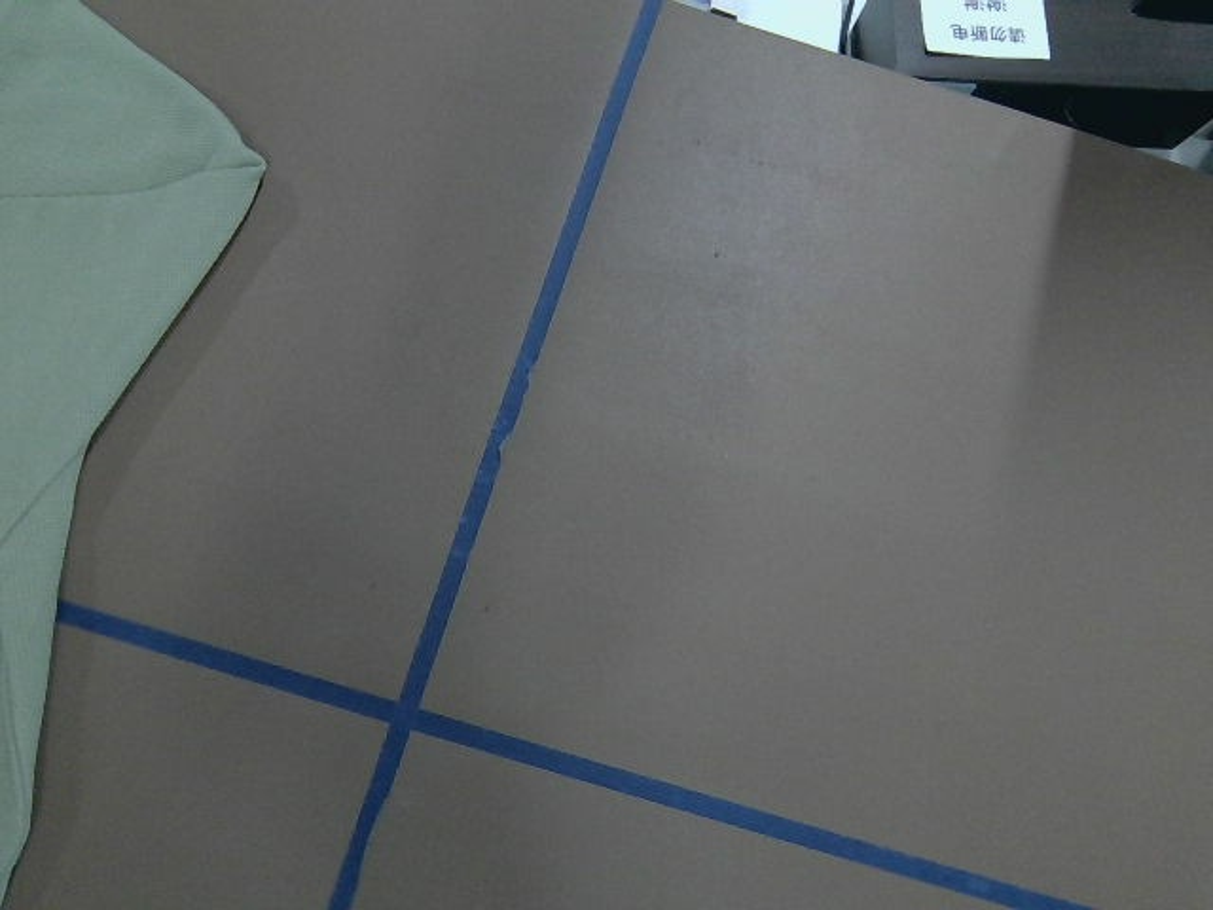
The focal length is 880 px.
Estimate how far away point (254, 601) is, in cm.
40.7
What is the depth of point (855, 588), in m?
0.431
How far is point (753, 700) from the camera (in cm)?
41.7
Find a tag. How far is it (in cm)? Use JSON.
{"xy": [1009, 29], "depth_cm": 53.6}
